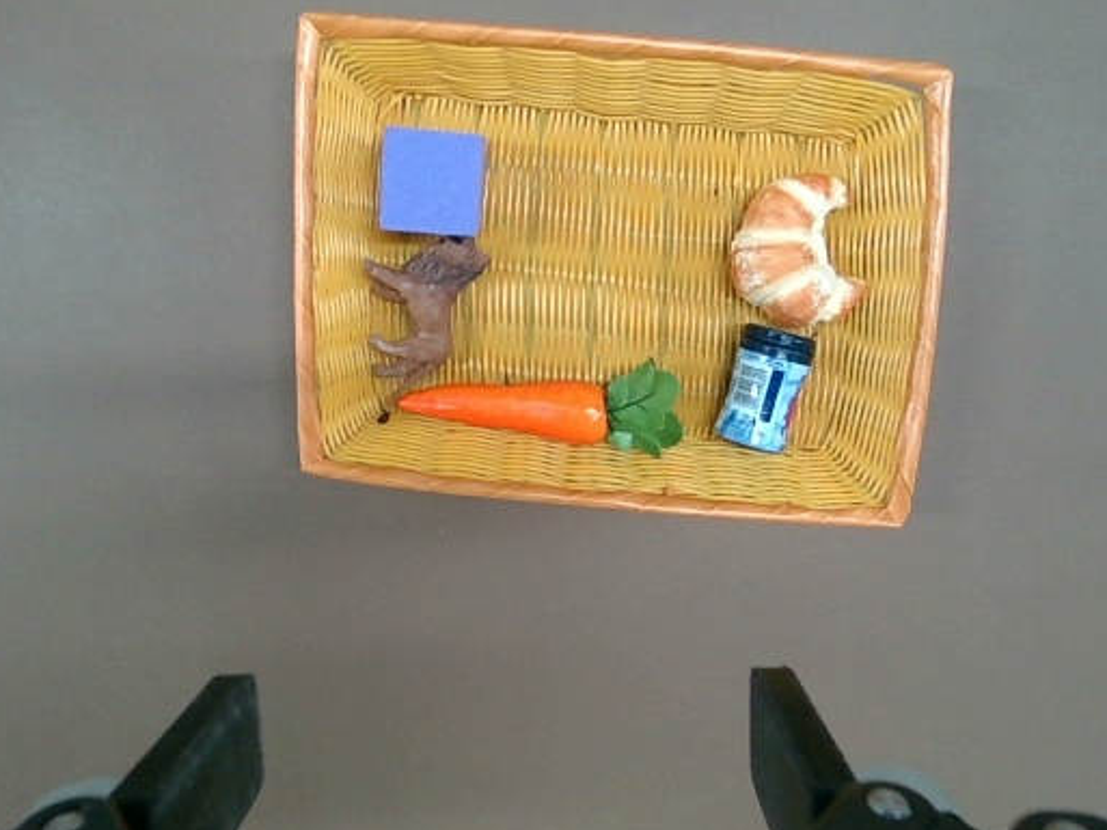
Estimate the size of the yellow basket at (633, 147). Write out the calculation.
Physical span: about 39.3 cm
Edges: (296, 247), (939, 296)
Apparent span = sqrt((939 - 296)^2 + (296 - 247)^2) = 645 px
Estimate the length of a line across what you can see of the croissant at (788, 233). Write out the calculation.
Physical span: about 9.3 cm
Edges: (777, 181), (809, 325)
Apparent span = sqrt((809 - 777)^2 + (325 - 181)^2) = 148 px
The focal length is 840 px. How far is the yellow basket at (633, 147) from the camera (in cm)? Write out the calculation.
Depth = focal length * physical span / apparent span = 840 * 39.3 / 645 = 51.2 cm
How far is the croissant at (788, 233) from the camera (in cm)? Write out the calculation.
Depth = focal length * physical span / apparent span = 840 * 9.3 / 148 = 52.8 cm
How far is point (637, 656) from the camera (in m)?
0.605
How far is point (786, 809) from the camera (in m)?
0.125
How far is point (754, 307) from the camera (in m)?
0.567
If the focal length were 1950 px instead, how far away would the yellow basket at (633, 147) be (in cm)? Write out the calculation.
Depth = focal length * physical span / apparent span = 1950 * 39.3 / 645 = 118.8 cm
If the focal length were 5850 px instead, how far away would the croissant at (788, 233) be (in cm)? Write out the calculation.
Depth = focal length * physical span / apparent span = 5850 * 9.3 / 148 = 367.6 cm
